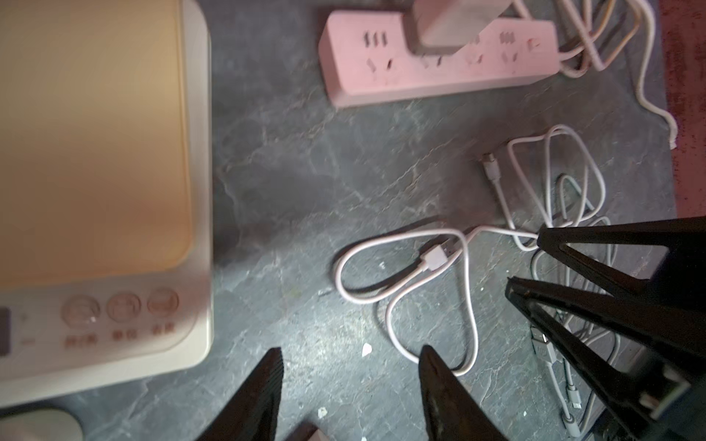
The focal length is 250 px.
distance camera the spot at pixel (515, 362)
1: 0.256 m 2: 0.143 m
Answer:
1
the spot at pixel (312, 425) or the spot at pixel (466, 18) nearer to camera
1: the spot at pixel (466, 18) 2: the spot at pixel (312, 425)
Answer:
1
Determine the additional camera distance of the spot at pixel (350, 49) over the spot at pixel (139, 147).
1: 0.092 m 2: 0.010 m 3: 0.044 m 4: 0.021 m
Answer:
3
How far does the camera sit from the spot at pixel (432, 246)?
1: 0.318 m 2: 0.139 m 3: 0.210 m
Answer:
3
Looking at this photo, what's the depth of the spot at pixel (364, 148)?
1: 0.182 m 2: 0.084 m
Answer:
1
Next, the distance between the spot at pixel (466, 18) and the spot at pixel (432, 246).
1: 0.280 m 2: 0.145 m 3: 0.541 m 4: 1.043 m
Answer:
2
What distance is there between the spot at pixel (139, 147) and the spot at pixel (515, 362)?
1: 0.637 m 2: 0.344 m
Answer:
2
